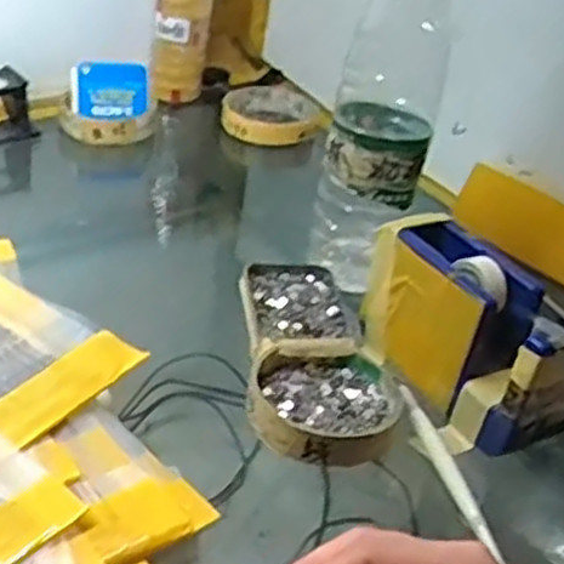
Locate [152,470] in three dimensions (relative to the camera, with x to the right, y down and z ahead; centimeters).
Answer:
(-6.5, 9.4, 43.7)

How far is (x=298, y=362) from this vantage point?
1.709 ft

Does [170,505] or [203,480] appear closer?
[170,505]

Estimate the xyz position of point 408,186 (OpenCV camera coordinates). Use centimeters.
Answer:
(7.8, -5.9, 56.8)

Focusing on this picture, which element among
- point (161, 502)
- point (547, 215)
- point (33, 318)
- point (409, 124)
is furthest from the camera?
point (547, 215)

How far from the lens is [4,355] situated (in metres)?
0.488

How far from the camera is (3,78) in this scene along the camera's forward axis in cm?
72.8

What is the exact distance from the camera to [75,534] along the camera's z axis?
0.388 m

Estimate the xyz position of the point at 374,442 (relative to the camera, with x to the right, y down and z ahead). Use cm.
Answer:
(4.8, 8.4, 46.2)

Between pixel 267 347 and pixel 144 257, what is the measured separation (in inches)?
18.50

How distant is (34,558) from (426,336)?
25.4cm

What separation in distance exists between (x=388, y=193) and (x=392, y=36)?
9.4cm

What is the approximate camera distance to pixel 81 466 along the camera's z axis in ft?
1.420

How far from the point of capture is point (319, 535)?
0.641 m

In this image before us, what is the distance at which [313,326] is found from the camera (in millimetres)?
559

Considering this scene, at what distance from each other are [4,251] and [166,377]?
0.208 m

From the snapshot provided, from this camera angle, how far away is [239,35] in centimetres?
94.8

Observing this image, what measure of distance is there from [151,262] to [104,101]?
234 mm

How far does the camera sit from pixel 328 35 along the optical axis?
890 millimetres

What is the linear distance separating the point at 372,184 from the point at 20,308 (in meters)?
0.231

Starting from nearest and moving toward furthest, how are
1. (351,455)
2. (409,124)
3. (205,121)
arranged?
(351,455) → (409,124) → (205,121)

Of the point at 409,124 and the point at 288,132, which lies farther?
the point at 288,132

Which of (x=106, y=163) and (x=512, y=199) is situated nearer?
(x=512, y=199)
